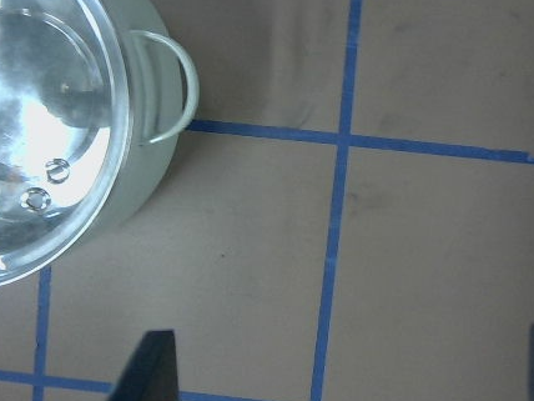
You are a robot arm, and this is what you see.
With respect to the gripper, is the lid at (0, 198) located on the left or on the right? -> left
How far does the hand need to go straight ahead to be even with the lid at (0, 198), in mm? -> 272 mm
